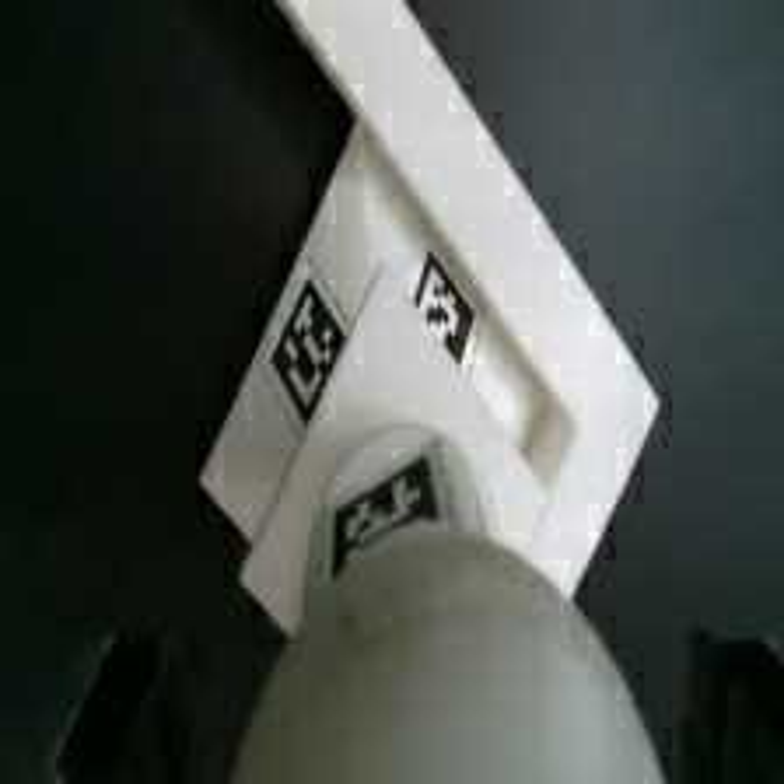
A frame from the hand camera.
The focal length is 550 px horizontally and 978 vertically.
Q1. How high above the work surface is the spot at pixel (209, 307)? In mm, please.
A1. About 0 millimeters.

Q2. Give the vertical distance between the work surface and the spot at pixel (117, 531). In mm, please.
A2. About 0 millimeters.

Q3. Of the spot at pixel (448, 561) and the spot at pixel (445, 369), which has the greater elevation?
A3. The spot at pixel (448, 561).

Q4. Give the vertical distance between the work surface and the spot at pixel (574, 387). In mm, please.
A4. About 30 millimeters.

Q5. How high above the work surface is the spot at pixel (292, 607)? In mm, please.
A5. About 62 millimeters.

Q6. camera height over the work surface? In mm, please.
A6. About 192 millimeters.

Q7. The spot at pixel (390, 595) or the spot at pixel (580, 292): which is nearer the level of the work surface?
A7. The spot at pixel (580, 292).

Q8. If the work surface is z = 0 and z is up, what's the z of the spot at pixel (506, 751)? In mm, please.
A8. About 145 millimeters.

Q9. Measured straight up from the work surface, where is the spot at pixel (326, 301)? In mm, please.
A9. About 18 millimeters.

